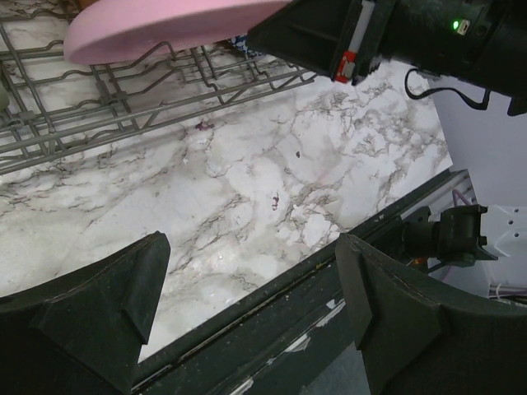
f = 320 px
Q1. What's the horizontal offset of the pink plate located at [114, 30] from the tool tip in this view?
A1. For the fingers to line up with the pink plate located at [114, 30], the hand should shift 9.0 centimetres to the left.

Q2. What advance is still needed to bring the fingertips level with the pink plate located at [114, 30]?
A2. Depth-wise, along the approach, the pink plate located at [114, 30] lies in front of the fingers by 13.2 centimetres.

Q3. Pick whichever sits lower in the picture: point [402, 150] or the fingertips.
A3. The fingertips are lower in the picture.

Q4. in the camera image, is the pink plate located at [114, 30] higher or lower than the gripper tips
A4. The pink plate located at [114, 30] is higher in the camera image.

